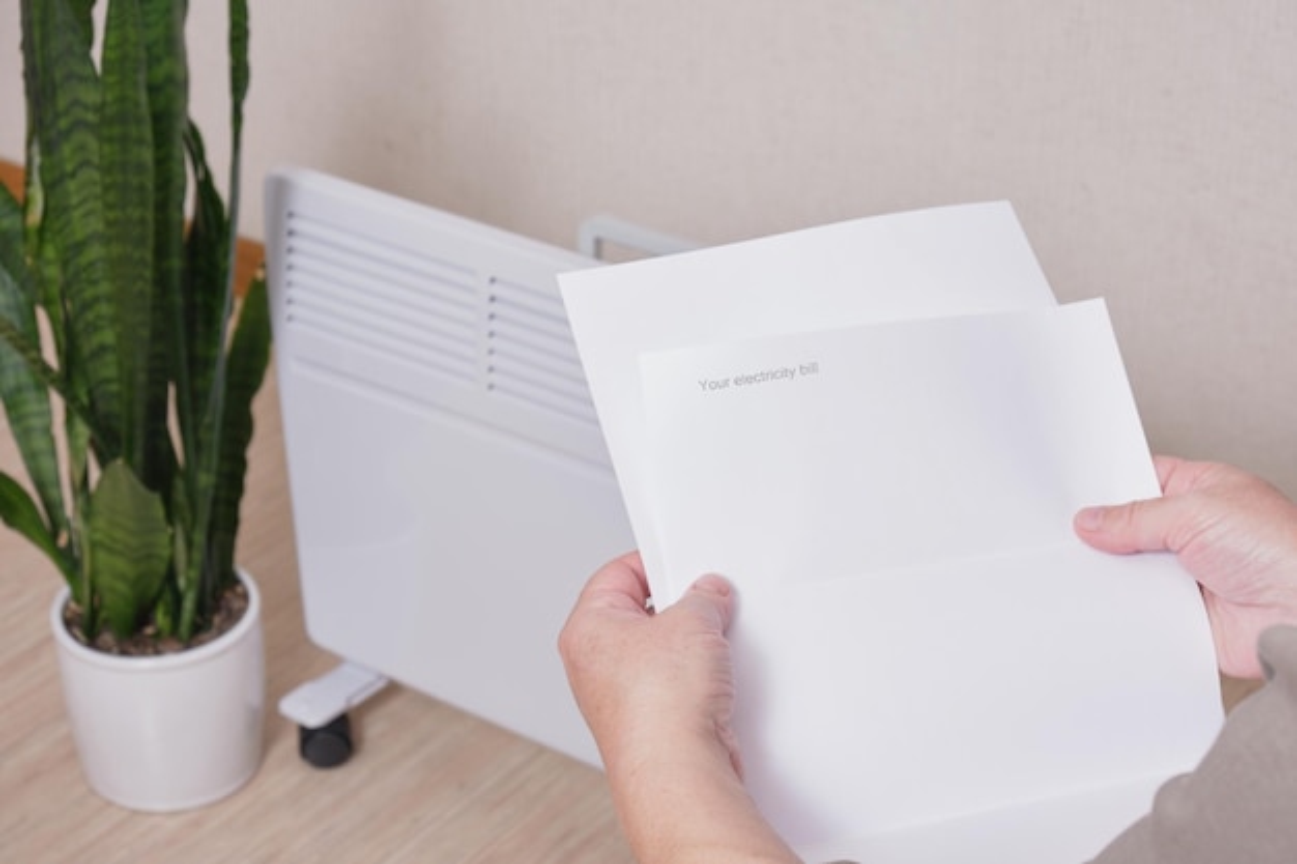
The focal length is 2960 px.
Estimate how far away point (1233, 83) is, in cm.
184.3
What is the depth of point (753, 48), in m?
2.038
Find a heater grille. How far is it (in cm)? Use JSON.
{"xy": [436, 315], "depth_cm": 190.5}
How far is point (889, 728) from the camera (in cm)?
143.6
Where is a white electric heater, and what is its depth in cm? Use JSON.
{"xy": [436, 456], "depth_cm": 193.8}
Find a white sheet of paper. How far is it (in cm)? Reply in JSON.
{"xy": [929, 566], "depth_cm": 145.5}
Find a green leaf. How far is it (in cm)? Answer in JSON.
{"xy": [239, 423], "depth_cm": 197.3}
